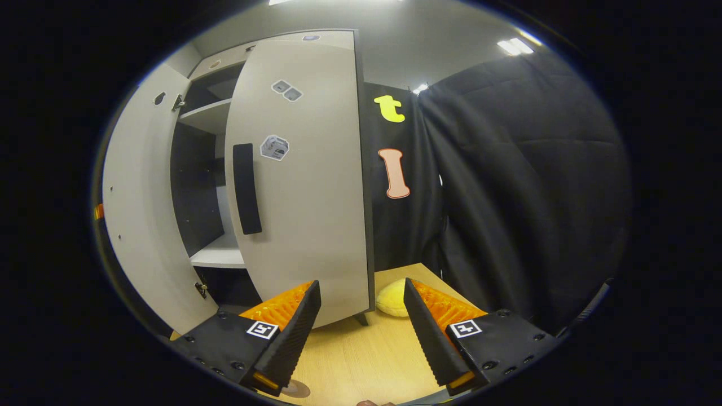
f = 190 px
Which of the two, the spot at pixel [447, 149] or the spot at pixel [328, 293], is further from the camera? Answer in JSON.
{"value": "spot at pixel [447, 149]"}

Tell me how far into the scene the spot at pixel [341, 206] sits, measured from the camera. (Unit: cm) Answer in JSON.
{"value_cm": 35.4}

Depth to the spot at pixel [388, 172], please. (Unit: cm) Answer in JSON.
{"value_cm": 94.5}

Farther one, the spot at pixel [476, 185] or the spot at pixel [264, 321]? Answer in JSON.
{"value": "spot at pixel [476, 185]"}

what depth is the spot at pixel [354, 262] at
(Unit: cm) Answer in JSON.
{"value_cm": 39.0}

